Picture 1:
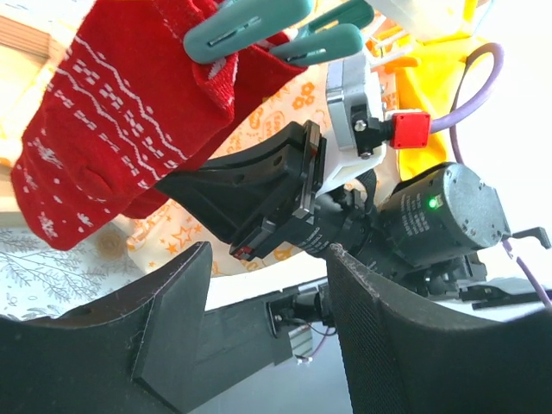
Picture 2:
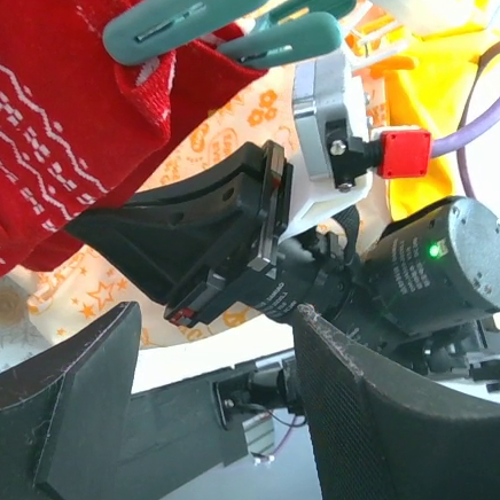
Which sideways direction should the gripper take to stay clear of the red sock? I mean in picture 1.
right
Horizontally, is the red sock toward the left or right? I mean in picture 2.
left
